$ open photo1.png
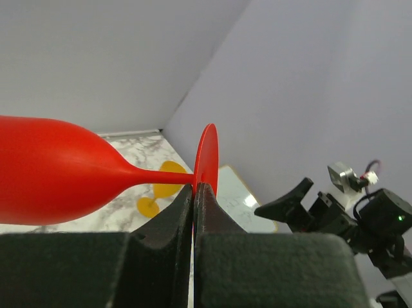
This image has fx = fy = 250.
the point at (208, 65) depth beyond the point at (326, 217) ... 56.5 cm
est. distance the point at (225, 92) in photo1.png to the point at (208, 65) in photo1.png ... 12.9 cm
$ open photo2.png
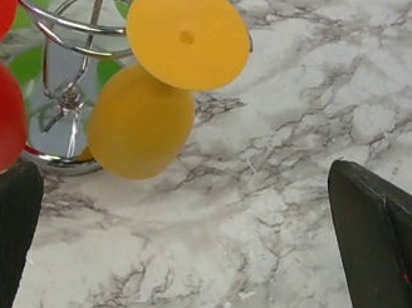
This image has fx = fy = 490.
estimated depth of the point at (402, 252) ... 9.8 cm
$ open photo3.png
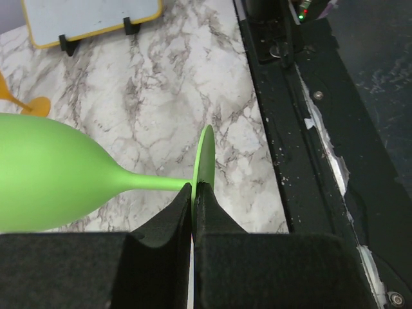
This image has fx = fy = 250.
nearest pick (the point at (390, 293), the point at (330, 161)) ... the point at (390, 293)
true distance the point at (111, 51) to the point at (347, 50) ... 42.3 cm
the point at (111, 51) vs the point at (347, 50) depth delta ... 14.8 cm
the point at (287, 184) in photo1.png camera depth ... 89.5 cm
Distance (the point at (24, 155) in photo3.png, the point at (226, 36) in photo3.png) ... 38.2 cm
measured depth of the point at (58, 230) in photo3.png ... 36.9 cm
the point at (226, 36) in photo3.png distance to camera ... 43.0 cm
